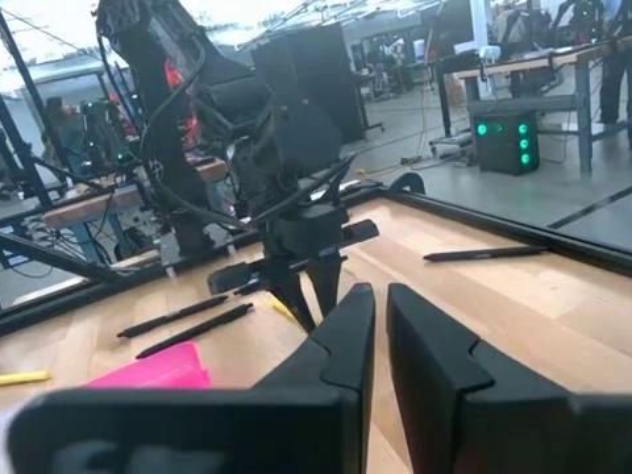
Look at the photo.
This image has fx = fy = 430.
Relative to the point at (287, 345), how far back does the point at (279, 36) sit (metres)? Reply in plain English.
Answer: Along the optical axis, the point at (279, 36) is offset behind the point at (287, 345) by 3.97 m.
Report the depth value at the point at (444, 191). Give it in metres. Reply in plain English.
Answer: In this image, the depth of the point at (444, 191) is roughly 3.36 m.
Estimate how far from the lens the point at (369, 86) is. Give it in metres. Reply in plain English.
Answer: Relative to the camera, the point at (369, 86) sits at a depth of 4.70 m.
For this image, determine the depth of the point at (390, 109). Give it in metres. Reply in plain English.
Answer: The estimated depth of the point at (390, 109) from the camera is 4.84 m.
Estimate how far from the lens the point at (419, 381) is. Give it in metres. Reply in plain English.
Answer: The point at (419, 381) appears at a camera distance of 0.08 m.
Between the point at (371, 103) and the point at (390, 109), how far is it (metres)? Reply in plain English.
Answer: Straight-line distance, the point at (390, 109) to the point at (371, 103): 0.24 m.
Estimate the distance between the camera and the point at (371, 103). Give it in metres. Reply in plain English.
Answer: The depth of the point at (371, 103) is 4.78 m.
